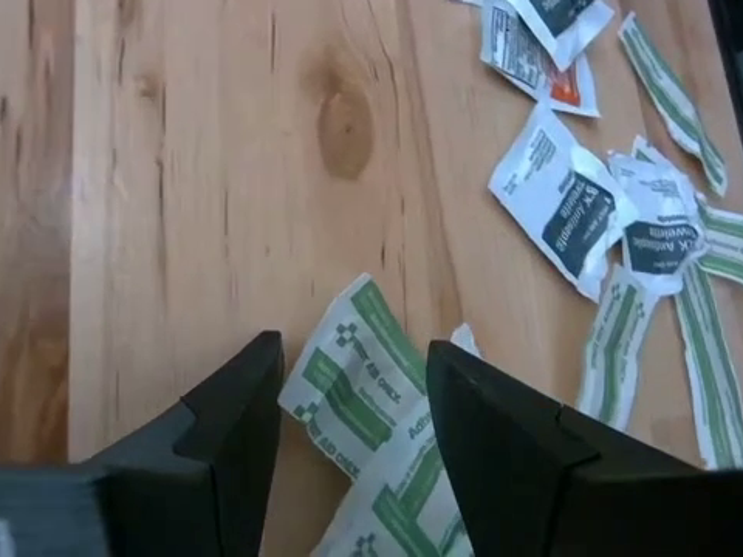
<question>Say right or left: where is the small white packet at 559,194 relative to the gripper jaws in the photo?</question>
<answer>Right</answer>
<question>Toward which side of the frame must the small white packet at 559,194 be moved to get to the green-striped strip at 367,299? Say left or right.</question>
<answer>Left</answer>
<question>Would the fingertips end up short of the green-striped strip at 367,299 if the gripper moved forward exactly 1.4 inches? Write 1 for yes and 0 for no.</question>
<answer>0</answer>
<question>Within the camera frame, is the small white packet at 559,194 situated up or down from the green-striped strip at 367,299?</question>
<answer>Up</answer>
